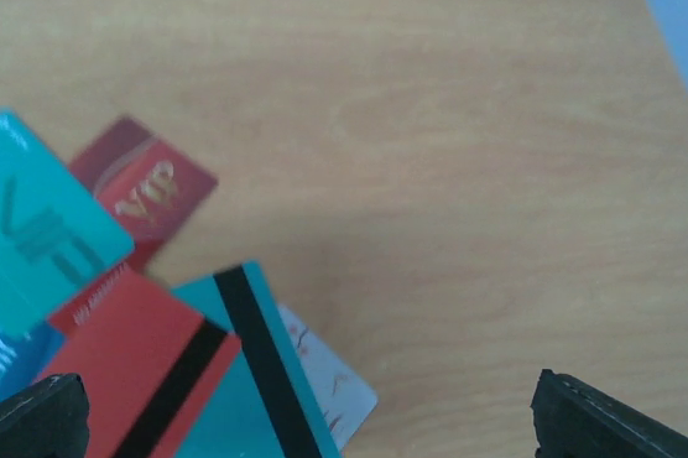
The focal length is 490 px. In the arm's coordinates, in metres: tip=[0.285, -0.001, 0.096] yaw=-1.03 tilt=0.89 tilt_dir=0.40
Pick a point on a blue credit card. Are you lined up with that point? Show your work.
Blue credit card: at (8, 218)
Going straight down, the gripper lands at: (269, 424)
Offset right in the picture ≈ -0.104 m
Offset up in the picture ≈ 0.072 m
Picture right, in the arm's axes = (cos(yaw), sin(yaw)) = (cos(-1.03), sin(-1.03)) = (0.515, -0.857)
Picture up, in the arm's axes = (-sin(yaw), cos(yaw)) = (0.857, 0.515)
Move = offset right · picture right + offset up · picture up = -0.104 · (0.515, -0.857) + 0.072 · (0.857, 0.515) = (0.008, 0.126) m
Target = tip + move = (0.285, -0.001) + (0.008, 0.126) = (0.293, 0.125) m
Length of the move = √(0.008² + 0.126²) = 0.126 m
Lined up (within 0.02 m)? 0.126 ≥ 0.02, so no
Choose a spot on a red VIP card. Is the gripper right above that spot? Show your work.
Red VIP card: at (149, 357)
Going straight down, the gripper lands at: (269, 424)
Offset right in the picture ≈ -0.045 m
Offset up in the picture ≈ 0.022 m
Picture right, in the arm's axes = (cos(yaw), sin(yaw)) = (cos(-1.03), sin(-1.03)) = (0.515, -0.857)
Picture up, in the arm's axes = (-sin(yaw), cos(yaw)) = (0.857, 0.515)
Move = offset right · picture right + offset up · picture up = -0.045 · (0.515, -0.857) + 0.022 · (0.857, 0.515) = (-0.004, 0.050) m
Target = tip + move = (0.285, -0.001) + (-0.004, 0.050) = (0.281, 0.049) m
Length of the move = √((-0.004)² + 0.050²) = 0.050 m
Lined up (within 0.02 m)? 0.050 ≥ 0.02, so no
